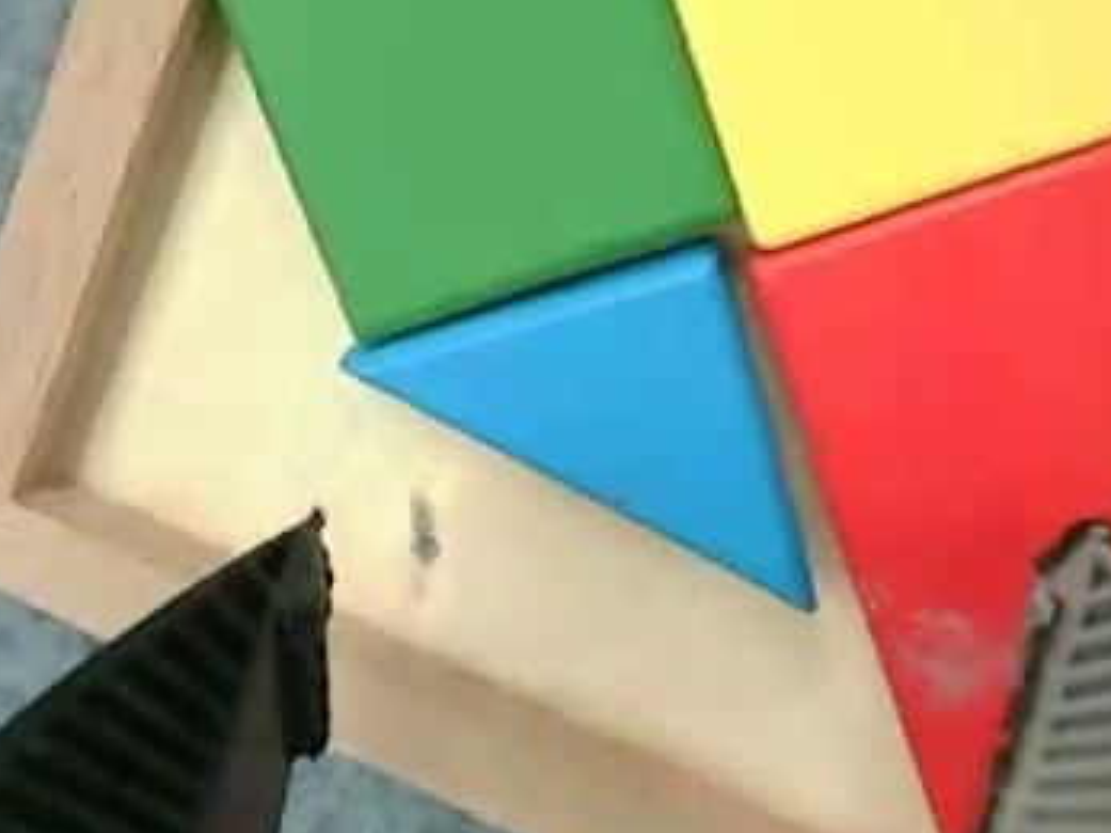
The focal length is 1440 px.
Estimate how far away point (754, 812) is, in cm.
14.2
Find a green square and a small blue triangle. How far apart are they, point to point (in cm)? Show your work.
Green square: pixel (475, 65), depth ≈ 11.9 cm
Small blue triangle: pixel (622, 408), depth ≈ 12.6 cm
Difference across the image ≈ 3.1 cm
Depth difference = 12.6 - 11.9 = 0.7 cm
Distance = sqrt(difference across the image^2 + depth difference^2) = sqrt(3.1^2 + 0.7^2) = 3.2 cm
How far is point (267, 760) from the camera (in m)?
0.11
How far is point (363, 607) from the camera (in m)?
0.15
